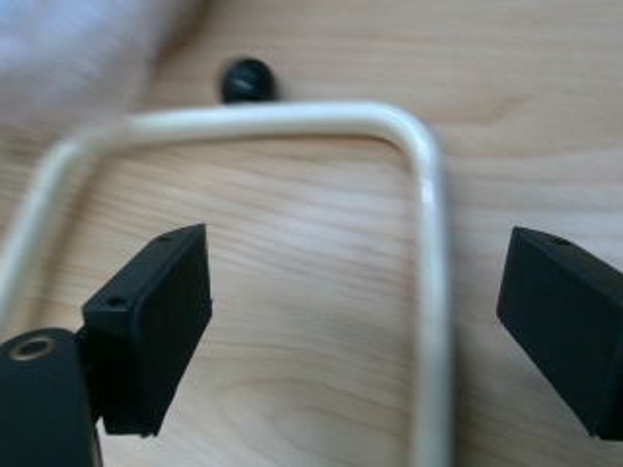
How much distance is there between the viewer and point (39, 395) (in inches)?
2.16

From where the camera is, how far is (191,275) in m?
0.091

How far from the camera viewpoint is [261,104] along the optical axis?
17.4 centimetres

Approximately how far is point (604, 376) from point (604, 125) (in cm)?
10.8

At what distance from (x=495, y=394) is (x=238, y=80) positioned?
0.470 feet

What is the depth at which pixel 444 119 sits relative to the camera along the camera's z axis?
159 millimetres

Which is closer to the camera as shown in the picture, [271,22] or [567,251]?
[567,251]

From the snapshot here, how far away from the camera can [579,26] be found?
160mm

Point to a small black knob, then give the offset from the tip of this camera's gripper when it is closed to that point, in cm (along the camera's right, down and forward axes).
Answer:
(248, 80), offset (-3.4, -6.8, 5.7)

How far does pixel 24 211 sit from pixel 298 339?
5.95 inches

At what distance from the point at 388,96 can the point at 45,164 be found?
0.551 ft

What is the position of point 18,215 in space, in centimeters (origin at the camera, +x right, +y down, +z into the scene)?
(-13.9, -0.9, 20.0)

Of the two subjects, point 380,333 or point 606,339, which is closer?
point 606,339

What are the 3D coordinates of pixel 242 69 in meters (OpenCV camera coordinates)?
(-0.028, -0.066, 0.170)

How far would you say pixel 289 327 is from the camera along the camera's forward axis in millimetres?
143

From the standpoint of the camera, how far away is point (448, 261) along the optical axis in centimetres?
13.8

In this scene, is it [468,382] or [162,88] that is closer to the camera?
[468,382]

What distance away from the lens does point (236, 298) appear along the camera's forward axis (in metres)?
0.152
